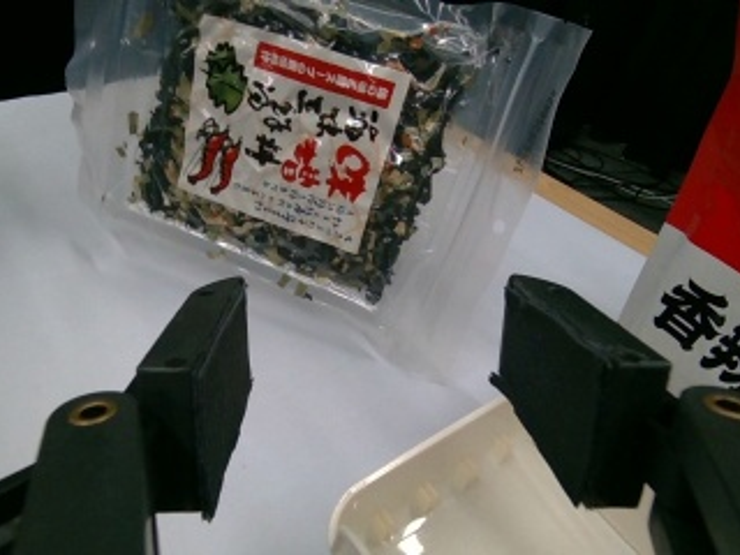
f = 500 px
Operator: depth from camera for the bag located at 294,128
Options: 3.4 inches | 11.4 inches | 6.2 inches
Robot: 11.4 inches
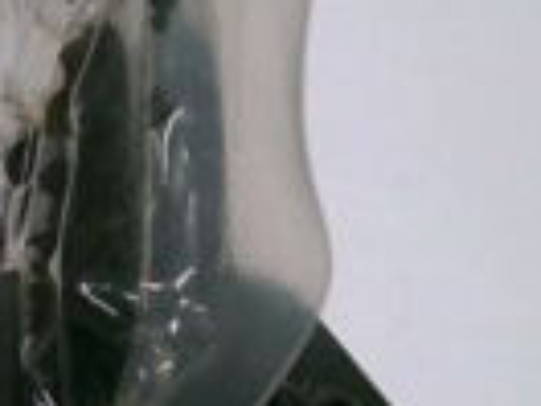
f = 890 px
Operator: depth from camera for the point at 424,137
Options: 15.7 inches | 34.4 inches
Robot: 15.7 inches
